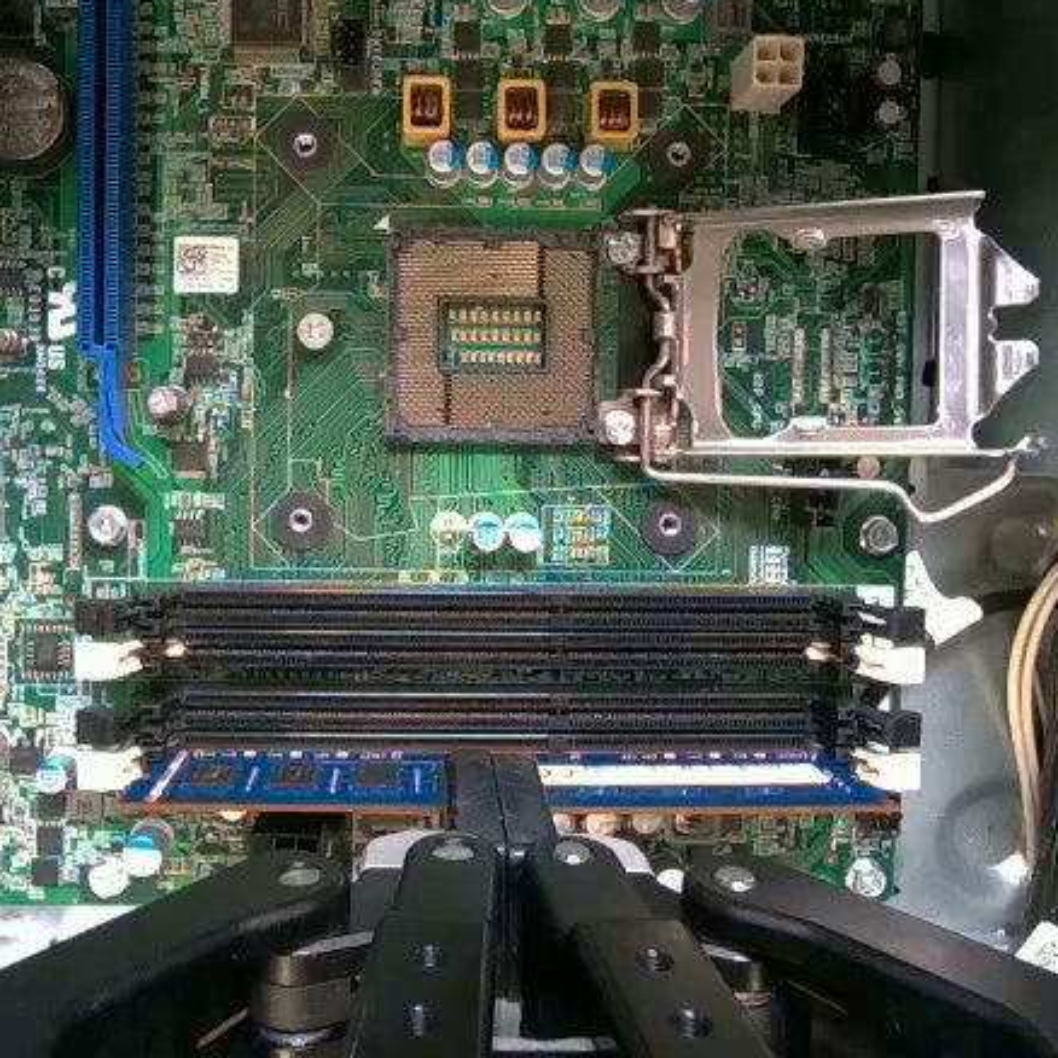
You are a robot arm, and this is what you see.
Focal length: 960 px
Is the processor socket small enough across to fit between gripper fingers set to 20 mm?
no
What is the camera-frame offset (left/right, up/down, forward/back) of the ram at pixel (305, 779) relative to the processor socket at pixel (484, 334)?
left: 34 mm, down: 85 mm, back: 16 mm
